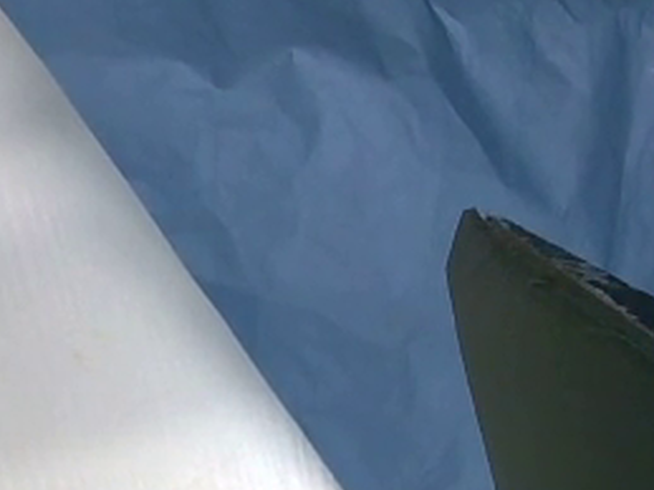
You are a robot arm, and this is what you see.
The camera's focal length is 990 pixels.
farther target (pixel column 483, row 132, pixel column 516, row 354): pixel column 483, row 132
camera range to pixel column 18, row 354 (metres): 0.362
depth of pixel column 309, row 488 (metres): 0.384
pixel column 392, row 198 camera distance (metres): 0.354
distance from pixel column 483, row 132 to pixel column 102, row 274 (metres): 0.148
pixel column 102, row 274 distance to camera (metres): 0.366
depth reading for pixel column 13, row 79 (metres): 0.356
